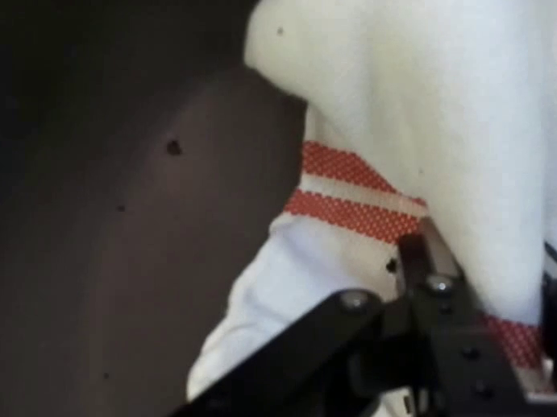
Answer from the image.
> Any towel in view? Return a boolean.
True
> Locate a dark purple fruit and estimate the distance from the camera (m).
This image doesn't seem to have a dark purple fruit in it.
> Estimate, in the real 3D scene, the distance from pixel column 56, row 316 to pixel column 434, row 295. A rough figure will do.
Around 0.12 m.
